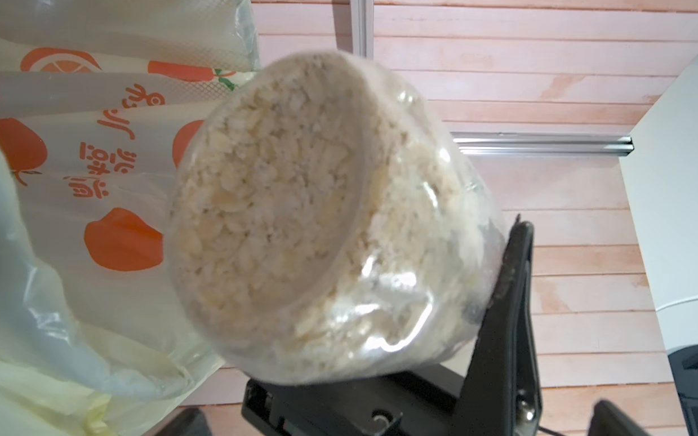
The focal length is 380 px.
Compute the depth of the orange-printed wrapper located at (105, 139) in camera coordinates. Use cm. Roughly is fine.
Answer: ~32 centimetres.
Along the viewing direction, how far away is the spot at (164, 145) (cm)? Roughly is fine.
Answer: ~33 centimetres.
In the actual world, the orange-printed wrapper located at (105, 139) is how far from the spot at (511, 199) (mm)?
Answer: ~669 millimetres.
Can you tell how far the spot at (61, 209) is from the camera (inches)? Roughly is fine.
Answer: ~12 inches.
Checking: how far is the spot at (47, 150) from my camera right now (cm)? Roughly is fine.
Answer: ~31 centimetres.
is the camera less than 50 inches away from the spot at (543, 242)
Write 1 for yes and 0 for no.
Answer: 1
